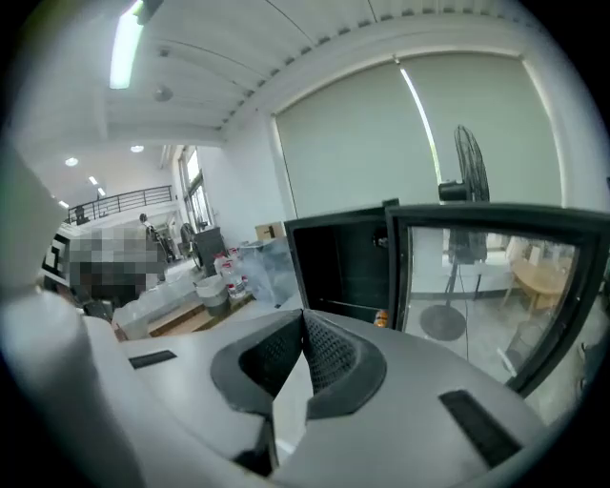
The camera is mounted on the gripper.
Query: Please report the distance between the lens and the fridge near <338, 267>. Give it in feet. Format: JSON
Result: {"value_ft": 2.6}
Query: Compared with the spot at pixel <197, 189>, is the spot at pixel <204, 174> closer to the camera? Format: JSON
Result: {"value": true}
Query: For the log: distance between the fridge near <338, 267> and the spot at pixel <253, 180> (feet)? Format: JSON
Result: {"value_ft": 6.2}
